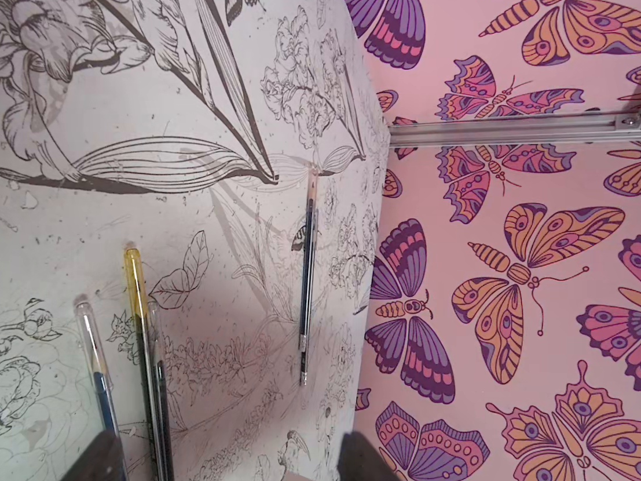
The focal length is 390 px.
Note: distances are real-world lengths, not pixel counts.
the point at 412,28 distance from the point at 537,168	36 cm.
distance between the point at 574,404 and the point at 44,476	76 cm.
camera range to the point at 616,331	72 cm.
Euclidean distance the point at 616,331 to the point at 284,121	63 cm.
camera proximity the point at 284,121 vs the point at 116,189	The point at 116,189.
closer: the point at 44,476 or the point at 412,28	The point at 44,476.
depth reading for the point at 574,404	71 cm.
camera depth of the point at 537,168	82 cm.
